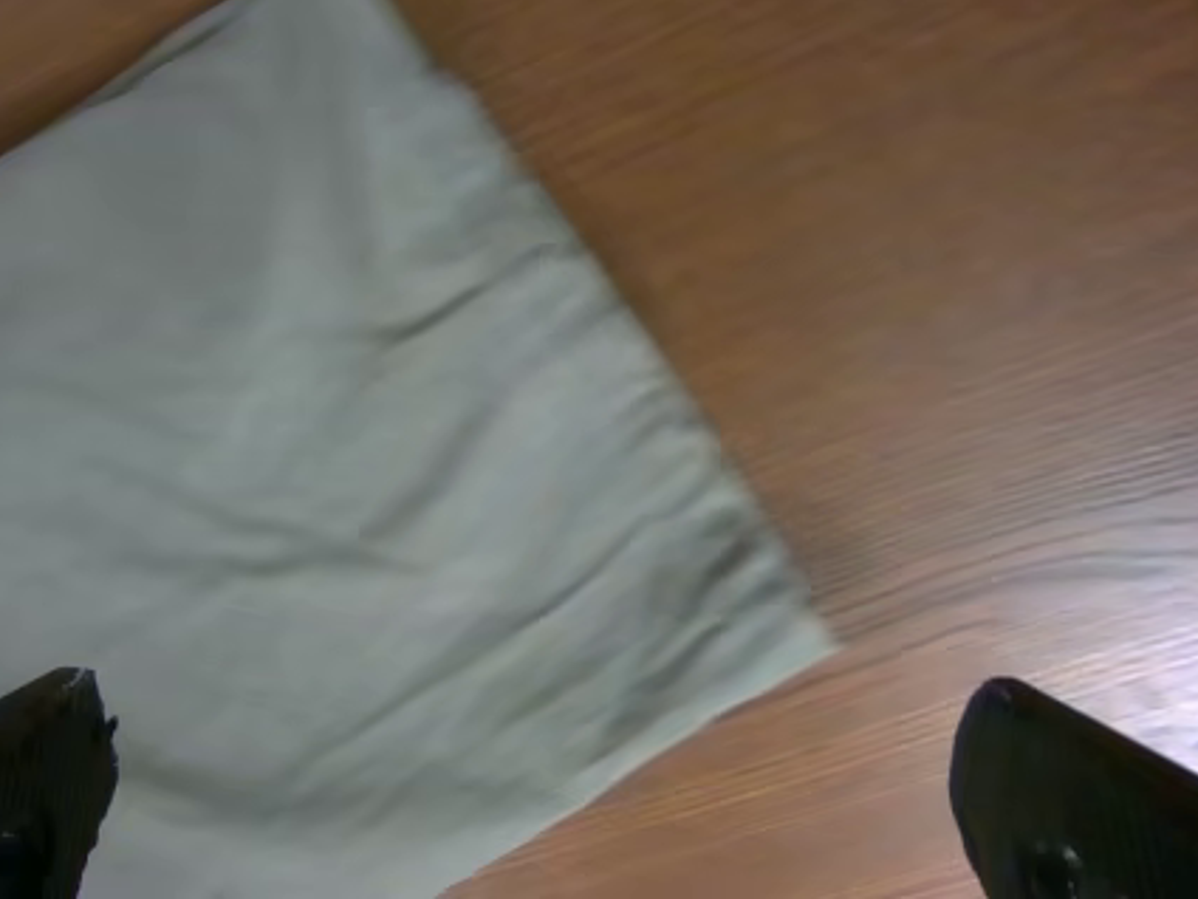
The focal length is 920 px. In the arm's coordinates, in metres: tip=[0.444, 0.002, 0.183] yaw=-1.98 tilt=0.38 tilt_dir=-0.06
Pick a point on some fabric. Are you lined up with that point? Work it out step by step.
Fabric: at (216, 422)
Where the gripper would land: (618, 455)
Error right in the image ≈ -0.134 m
Error up in the image ≈ 0.007 m
Image right, in the arm's axes = (cos(yaw), sin(yaw)) = (cos(-1.98), sin(-1.98)) = (-0.398, -0.917)
Image up, in the arm's axes = (-sin(yaw), cos(yaw)) = (0.917, -0.398)
Move = error right × image right + error up × image up = -0.134 × (-0.398, -0.917) + 0.007 × (0.917, -0.398) = (0.060, 0.120) m
Target = tip + move = (0.444, 0.002) + (0.060, 0.120) = (0.504, 0.122) m
Length of the move = √(0.060² + 0.120²) = 0.134 m
Lined up (within 0.02 m)? 0.134 ≥ 0.02, so no
